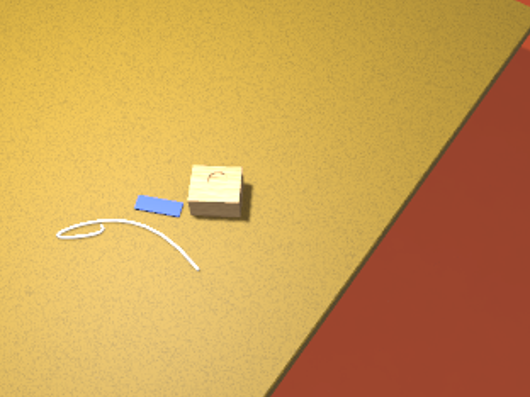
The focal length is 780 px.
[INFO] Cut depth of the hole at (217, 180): 0.4 centimetres
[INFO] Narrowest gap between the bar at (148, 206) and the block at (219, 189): 1.2 centimetres
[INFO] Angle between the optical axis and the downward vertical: 30 degrees
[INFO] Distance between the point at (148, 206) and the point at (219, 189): 10.8 centimetres
